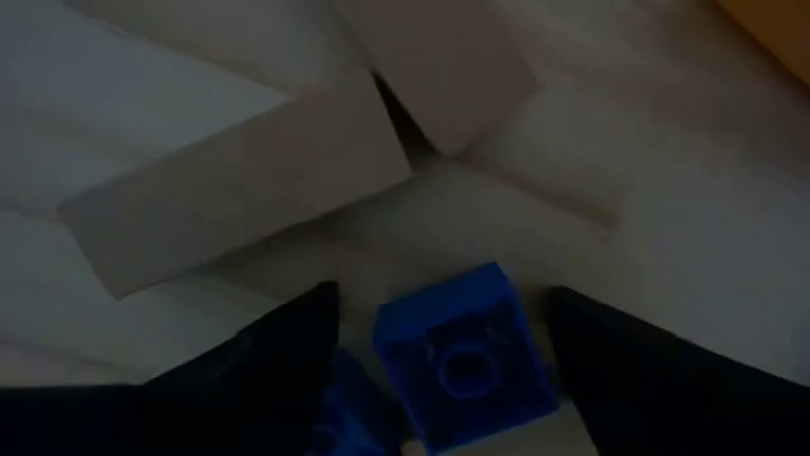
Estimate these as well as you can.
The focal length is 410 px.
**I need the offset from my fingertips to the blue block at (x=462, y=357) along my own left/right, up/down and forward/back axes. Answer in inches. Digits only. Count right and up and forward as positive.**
+0.1, -0.2, -0.7

